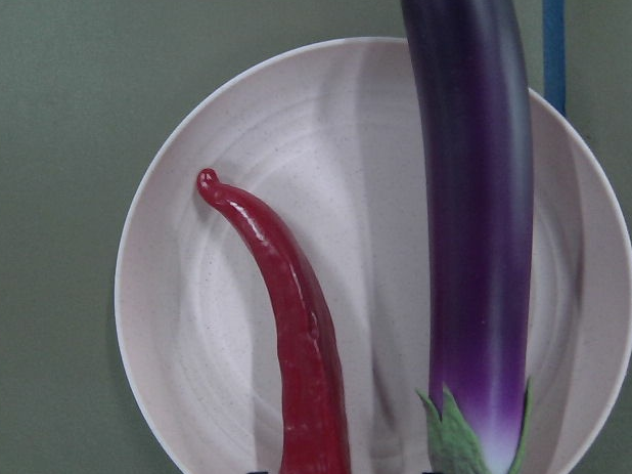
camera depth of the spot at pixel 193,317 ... 23.3 cm
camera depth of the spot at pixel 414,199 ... 22.9 cm
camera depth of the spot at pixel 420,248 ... 22.8 cm
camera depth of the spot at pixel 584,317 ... 20.7 cm
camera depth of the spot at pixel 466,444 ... 17.1 cm
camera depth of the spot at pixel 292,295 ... 21.5 cm
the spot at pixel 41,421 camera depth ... 24.8 cm
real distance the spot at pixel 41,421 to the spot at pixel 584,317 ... 27.2 cm
